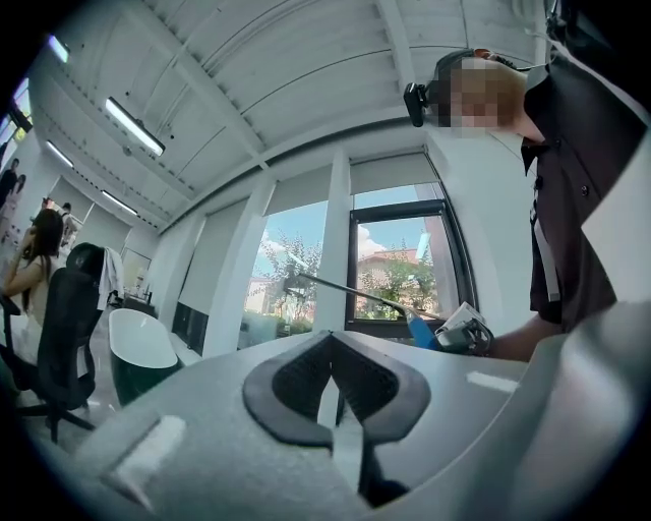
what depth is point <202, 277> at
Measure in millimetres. 1658 millimetres
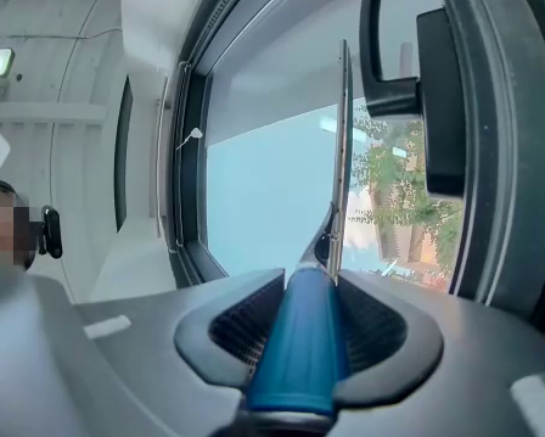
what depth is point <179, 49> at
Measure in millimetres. 469 millimetres
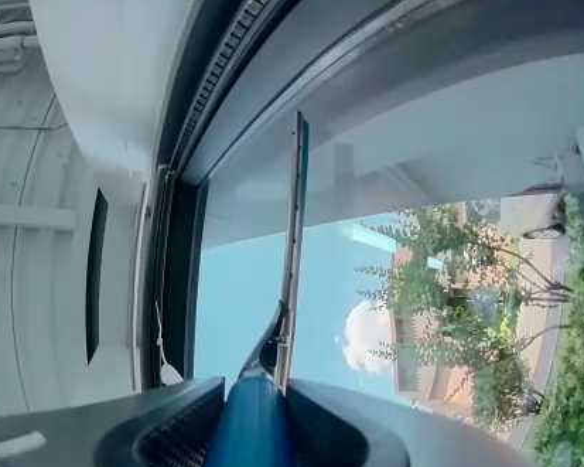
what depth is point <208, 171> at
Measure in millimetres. 450 millimetres
